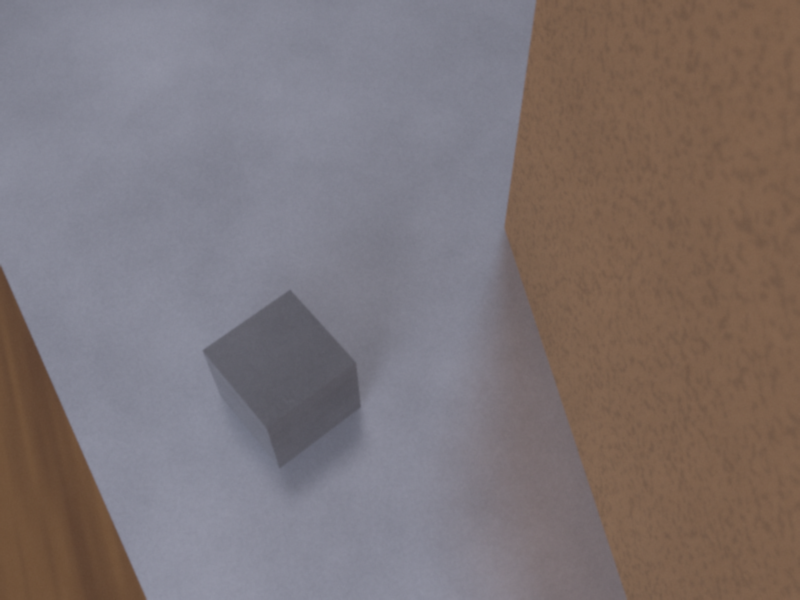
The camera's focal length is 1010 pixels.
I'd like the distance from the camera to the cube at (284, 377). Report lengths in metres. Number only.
0.222

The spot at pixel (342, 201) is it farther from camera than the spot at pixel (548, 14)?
yes

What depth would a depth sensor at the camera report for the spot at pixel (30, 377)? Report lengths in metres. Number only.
0.251

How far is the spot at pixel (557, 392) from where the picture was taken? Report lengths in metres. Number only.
0.246

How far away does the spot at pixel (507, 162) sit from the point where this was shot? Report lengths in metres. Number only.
0.282

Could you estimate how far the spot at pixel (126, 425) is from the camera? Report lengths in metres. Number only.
0.243

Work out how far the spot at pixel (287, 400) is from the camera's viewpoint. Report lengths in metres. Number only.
0.219

